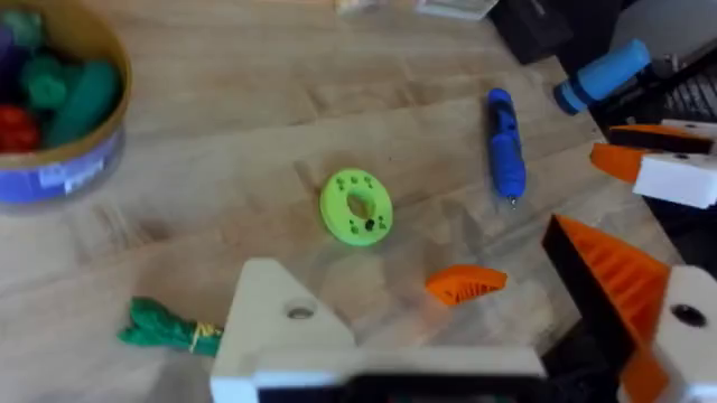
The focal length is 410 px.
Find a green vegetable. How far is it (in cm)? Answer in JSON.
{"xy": [163, 328], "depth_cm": 31.2}
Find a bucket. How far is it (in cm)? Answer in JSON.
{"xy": [67, 174], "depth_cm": 28.3}
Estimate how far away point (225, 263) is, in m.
0.378
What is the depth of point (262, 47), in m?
0.499
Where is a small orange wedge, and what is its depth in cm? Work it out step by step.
Pixel: (465, 283)
Edge pixels: (460, 264), (471, 299)
Size in the image = √((471 − 460)² + (299 − 264)²) = 37 px
Actual size ≈ 4.3 cm
Distance from the camera = focal length × actual size ÷ size in the image = 410 × 4.3 ÷ 37 = 47.6 cm
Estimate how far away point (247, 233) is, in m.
0.399
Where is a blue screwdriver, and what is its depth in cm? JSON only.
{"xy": [505, 142], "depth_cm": 62.6}
